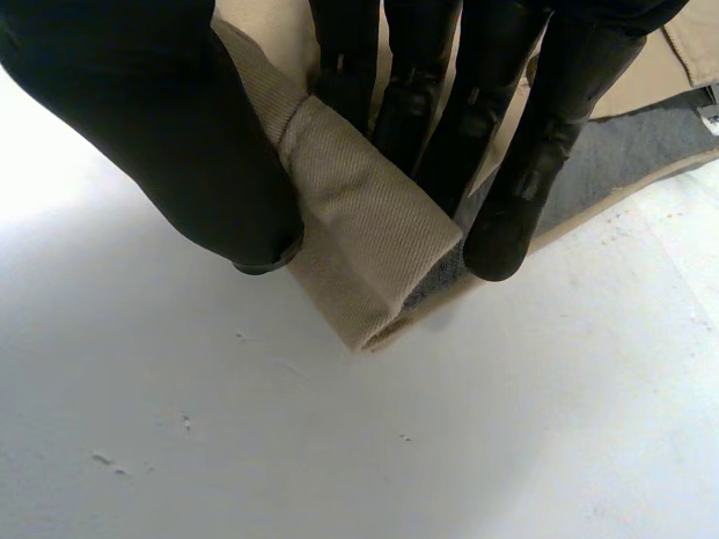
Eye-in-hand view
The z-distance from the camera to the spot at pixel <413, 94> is 13.2 centimeters.
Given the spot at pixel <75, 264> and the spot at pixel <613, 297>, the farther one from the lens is the spot at pixel <613, 297>.
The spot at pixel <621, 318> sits 15.9 centimeters from the camera.
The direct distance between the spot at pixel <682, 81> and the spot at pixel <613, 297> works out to 13.3 centimeters.
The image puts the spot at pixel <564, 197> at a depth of 17.4 centimeters.
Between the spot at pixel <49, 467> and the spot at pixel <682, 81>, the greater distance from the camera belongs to the spot at pixel <682, 81>.
